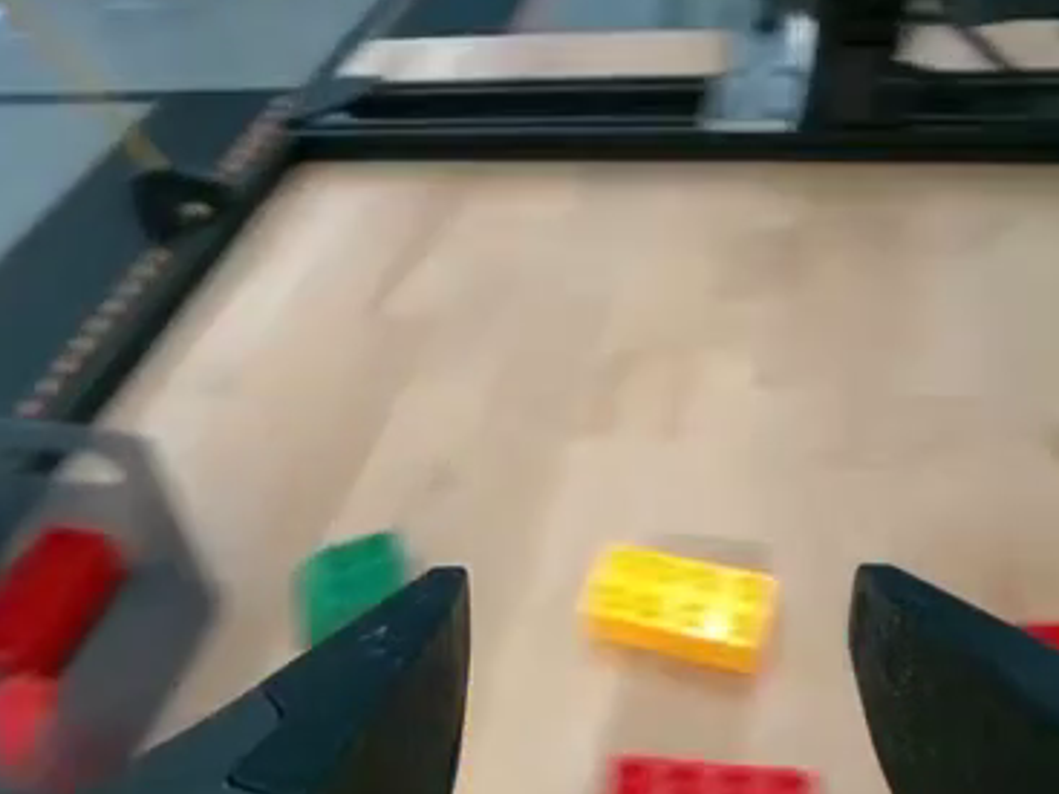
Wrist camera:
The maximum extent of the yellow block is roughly 69 millimetres.
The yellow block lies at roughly 338 millimetres from the camera.
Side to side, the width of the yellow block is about 37 millimetres.
